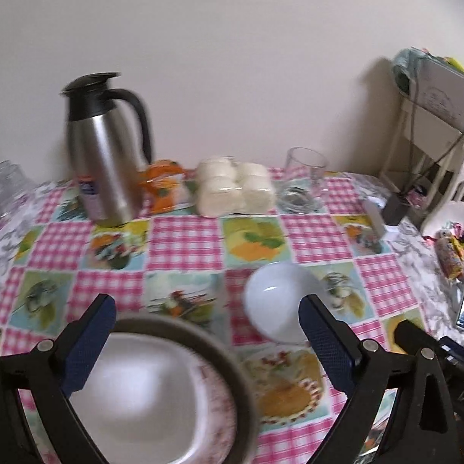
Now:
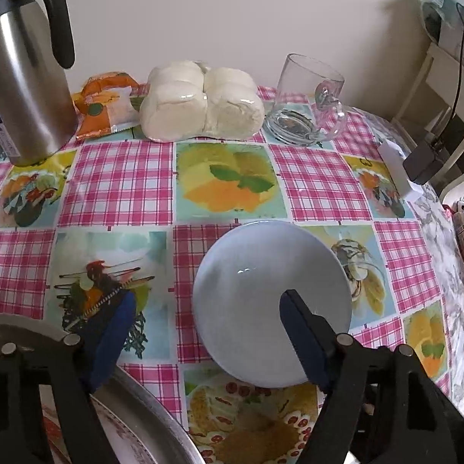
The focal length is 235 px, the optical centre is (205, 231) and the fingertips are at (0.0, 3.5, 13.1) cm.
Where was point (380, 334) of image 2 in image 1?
[362, 330]
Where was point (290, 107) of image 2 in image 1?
[294, 183]
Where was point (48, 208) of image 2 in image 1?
[135, 258]
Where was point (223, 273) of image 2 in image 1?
[257, 291]
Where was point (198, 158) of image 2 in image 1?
[235, 228]
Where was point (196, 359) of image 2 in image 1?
[243, 344]
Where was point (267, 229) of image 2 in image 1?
[279, 267]
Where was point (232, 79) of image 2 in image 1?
[253, 172]
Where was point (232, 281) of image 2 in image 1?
[264, 295]
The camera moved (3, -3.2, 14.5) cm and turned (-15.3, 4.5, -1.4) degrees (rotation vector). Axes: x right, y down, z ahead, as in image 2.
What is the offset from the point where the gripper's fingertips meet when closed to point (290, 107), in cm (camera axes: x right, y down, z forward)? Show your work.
Same point in image 1: (294, 183)
Lens distortion: too large to triangulate
Estimated depth ≈ 25.6 cm
Right of the camera ≈ 10.9 cm
Down from the camera ≈ -15.9 cm
Offset = (right, down, depth) - fingertips = (10.9, -15.9, 25.6) - (0.0, 3.5, 13.1) = (10.9, -19.4, 12.5) cm
Between the fingers? no
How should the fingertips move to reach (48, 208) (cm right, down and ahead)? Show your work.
Same point in image 1: (135, 258)
Lens distortion: too large to triangulate
Estimated depth ≈ 21.7 cm
Right of the camera ≈ -17.5 cm
Down from the camera ≈ -2.6 cm
Offset = (right, down, depth) - fingertips = (-17.5, -2.6, 21.7) - (0.0, 3.5, 13.1) = (-17.5, -6.1, 8.6) cm
Between the fingers? no
